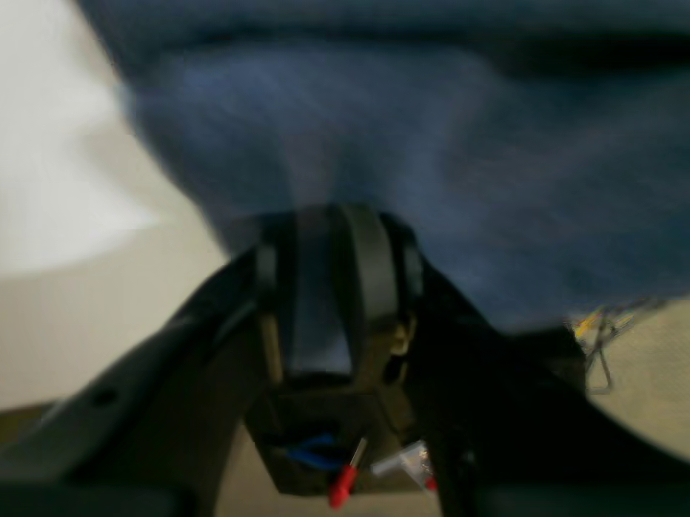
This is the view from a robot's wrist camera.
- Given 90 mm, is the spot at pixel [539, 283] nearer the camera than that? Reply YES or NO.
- NO
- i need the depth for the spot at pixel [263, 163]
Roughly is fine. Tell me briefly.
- 114 mm.
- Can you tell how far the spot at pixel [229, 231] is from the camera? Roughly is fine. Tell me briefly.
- Roughly 125 mm from the viewpoint.
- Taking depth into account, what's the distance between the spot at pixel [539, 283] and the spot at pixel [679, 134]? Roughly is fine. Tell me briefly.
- Estimated: 54 mm.
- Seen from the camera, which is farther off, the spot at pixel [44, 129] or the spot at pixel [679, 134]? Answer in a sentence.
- That would be the spot at pixel [44, 129].
